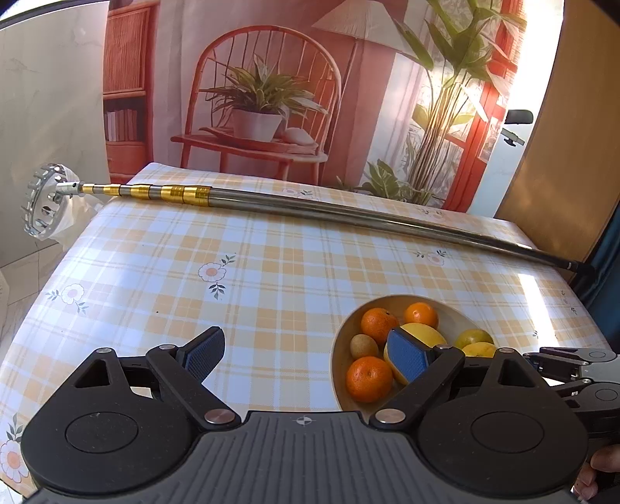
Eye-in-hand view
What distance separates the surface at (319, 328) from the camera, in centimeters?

Close to 28.3 centimeters.

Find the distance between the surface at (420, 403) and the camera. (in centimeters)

Somewhere near 6.3 centimeters.

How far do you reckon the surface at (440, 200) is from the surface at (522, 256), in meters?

Straight line: 0.409 meters.

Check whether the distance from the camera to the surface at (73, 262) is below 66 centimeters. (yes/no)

Yes.

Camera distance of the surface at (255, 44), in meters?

Its depth is about 0.583 meters.

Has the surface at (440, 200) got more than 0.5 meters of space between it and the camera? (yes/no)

Yes.

